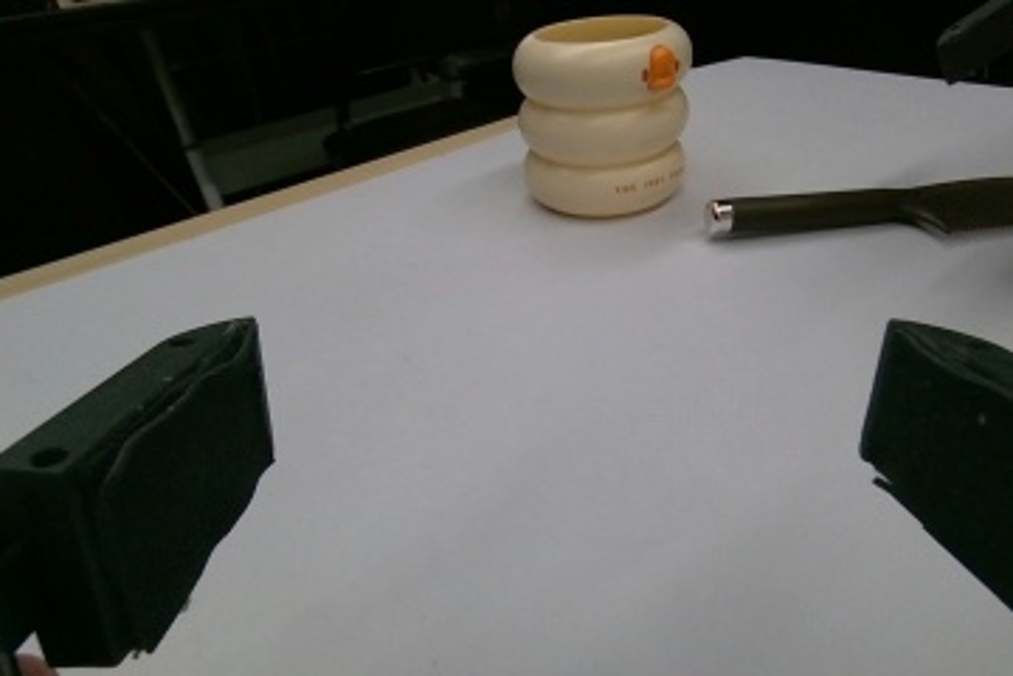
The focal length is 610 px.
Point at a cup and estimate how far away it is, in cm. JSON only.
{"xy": [600, 66], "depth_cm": 32.1}
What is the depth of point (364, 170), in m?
0.497
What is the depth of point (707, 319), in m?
0.282
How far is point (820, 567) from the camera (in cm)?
17.8
